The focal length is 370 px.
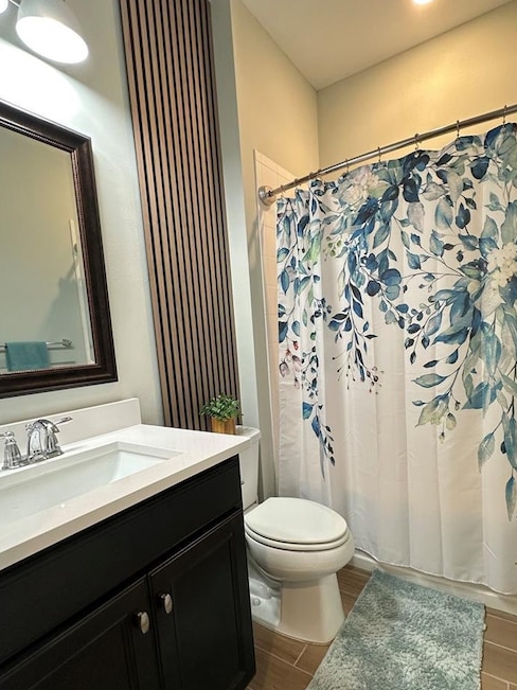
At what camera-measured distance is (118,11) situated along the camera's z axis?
1497 millimetres

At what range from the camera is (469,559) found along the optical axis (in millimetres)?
1433

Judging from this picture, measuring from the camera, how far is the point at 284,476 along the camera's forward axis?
6.23 ft

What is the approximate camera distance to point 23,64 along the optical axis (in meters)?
1.22

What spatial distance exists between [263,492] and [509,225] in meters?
1.57

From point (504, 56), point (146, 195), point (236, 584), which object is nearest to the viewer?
point (236, 584)

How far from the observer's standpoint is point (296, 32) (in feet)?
6.61

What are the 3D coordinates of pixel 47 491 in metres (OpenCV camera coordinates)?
(-0.57, 0.40, 0.99)

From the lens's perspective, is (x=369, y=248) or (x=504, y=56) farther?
(x=504, y=56)

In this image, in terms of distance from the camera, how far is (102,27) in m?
1.45

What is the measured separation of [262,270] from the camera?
1898mm

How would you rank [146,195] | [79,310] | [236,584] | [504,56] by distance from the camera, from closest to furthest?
1. [236,584]
2. [79,310]
3. [146,195]
4. [504,56]

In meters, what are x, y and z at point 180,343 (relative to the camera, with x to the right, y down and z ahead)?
(-0.33, 0.01, 1.59)

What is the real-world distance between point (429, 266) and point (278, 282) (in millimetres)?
716

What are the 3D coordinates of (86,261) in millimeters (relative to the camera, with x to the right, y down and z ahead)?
(-576, -269, 1316)

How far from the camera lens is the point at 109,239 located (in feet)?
4.60

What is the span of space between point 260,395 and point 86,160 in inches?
45.6

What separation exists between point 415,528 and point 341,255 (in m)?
1.26

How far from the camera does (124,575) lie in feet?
2.45

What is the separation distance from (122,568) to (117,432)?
0.61 meters

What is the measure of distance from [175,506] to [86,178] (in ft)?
3.66

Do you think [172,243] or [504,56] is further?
[504,56]
